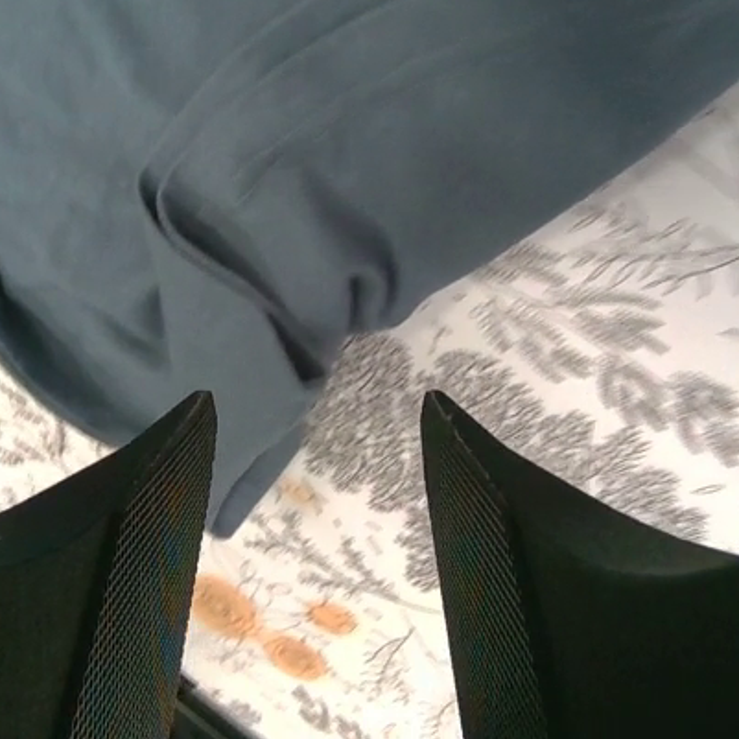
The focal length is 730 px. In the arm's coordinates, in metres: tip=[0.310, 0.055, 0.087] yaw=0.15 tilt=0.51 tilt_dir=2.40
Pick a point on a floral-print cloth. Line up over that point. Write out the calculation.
Floral-print cloth: at (693, 345)
Spot straight below the gripper: (398, 276)
Error right in the picture: about 0.081 m
Error up in the picture: about -0.011 m
Picture right, in the arm's axes = (cos(yaw), sin(yaw)) = (cos(0.15), sin(0.15)) = (0.989, 0.149)
Picture up, in the arm's axes = (-sin(yaw), cos(yaw)) = (-0.149, 0.989)
Move = error right * picture right + error up * picture up = 0.081 * (0.989, 0.149) + (-0.011) * (-0.149, 0.989) = (0.082, 0.001) m
Goal = tip + move = (0.310, 0.055) + (0.082, 0.001) = (0.392, 0.056) m
Length of the move = sqrt(0.082^2 + 0.001^2) = 0.082 m
Lined up to begin with (within 0.02 m)? 0.082 >= 0.02, so no
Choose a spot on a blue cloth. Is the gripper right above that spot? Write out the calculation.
Blue cloth: at (188, 118)
Spot straight below the gripper: (398, 276)
Error right in the picture: about -0.065 m
Error up in the picture: about 0.038 m
Picture right, in the arm's axes = (cos(yaw), sin(yaw)) = (cos(0.15), sin(0.15)) = (0.989, 0.149)
Picture up, in the arm's axes = (-sin(yaw), cos(yaw)) = (-0.149, 0.989)
Move = error right * picture right + error up * picture up = -0.065 * (0.989, 0.149) + 0.038 * (-0.149, 0.989) = (-0.070, 0.028) m
Goal = tip + move = (0.310, 0.055) + (-0.070, 0.028) = (0.240, 0.083) m
Length of the move = sqrt((-0.070)^2 + 0.028^2) = 0.075 m
Lined up (within 0.02 m)? 0.075 >= 0.02, so no
